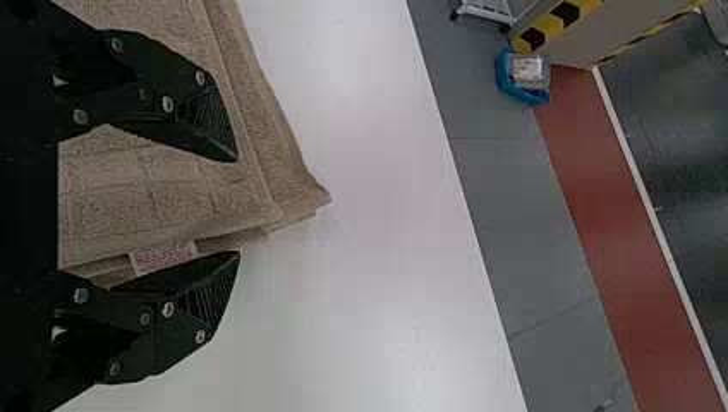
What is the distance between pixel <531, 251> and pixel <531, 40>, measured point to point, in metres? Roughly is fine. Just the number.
1.16

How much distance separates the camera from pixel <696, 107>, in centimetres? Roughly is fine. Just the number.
353

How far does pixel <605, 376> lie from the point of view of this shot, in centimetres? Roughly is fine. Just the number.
165

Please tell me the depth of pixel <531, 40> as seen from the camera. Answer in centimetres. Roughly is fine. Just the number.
199

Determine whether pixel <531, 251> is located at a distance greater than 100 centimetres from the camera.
yes

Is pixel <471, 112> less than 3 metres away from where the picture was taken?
yes

